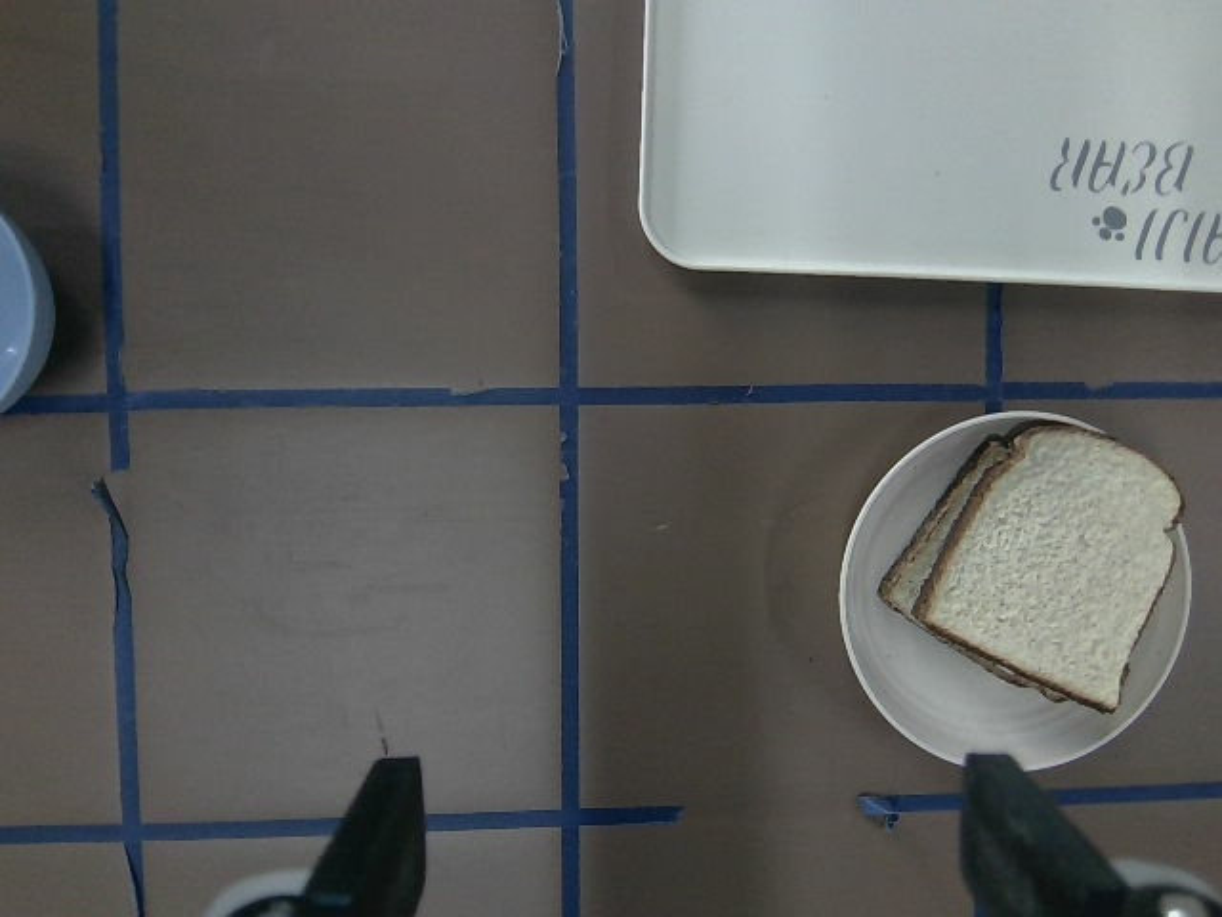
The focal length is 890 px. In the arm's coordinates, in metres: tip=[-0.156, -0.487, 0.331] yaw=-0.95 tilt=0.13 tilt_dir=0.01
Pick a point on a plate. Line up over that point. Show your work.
Plate: pixel (936, 696)
Going straight down, the gripper lands at: (601, 561)
Offset right in the image ≈ 0.189 m
Offset up in the image ≈ -0.081 m
Image right, in the arm's axes = (cos(yaw), sin(yaw)) = (cos(-0.95), sin(-0.95)) = (0.582, -0.813)
Image up, in the arm's axes = (-sin(yaw), cos(yaw)) = (0.813, 0.582)
Move = offset right · image right + offset up · image up = 0.189 · (0.582, -0.813) + (-0.081) · (0.813, 0.582) = (0.044, -0.201) m
Target = tip + move = (-0.156, -0.487) + (0.044, -0.201) = (-0.112, -0.688) m
Length of the move = √(0.044² + (-0.201)²) = 0.206 m
Lined up already (within 0.02 m)? 0.206 ≥ 0.02, so no
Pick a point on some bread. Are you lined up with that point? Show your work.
Bread: pixel (1037, 564)
Going straight down, the gripper lands at: (601, 561)
Offset right in the image ≈ 0.231 m
Offset up in the image ≈ -0.003 m
Image right, in the arm's axes = (cos(yaw), sin(yaw)) = (cos(-0.95), sin(-0.95)) = (0.582, -0.813)
Image up, in the arm's axes = (-sin(yaw), cos(yaw)) = (0.813, 0.582)
Move = offset right · image right + offset up · image up = 0.231 · (0.582, -0.813) + (-0.003) · (0.813, 0.582) = (0.132, -0.190) m
Target = tip + move = (-0.156, -0.487) + (0.132, -0.190) = (-0.024, -0.677) m
Length of the move = √(0.132² + (-0.190)²) = 0.231 m
Lined up (within 0.02 m)? 0.231 ≥ 0.02, so no
